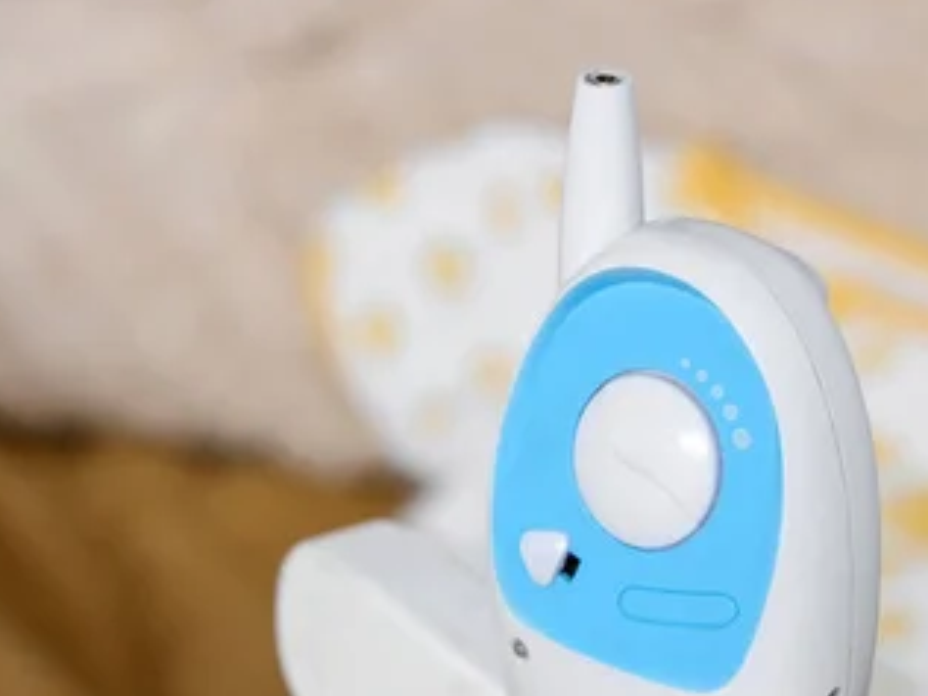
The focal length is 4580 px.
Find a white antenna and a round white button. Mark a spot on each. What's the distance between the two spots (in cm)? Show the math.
White antenna: pixel (600, 168), depth: about 82.6 cm
Round white button: pixel (647, 459), depth: about 79.3 cm
Gap across the image: about 5.3 cm
Depth gap = 82.6 - 79.3 = 3.3 cm
Distance = sqrt(gap across the image^2 + depth gap^2) = sqrt(5.3^2 + 3.3^2) = 6.2 cm
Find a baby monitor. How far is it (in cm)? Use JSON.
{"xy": [685, 524], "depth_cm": 79.5}
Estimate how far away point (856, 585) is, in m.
0.801
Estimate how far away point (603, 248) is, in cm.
82.6
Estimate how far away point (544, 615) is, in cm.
83.1
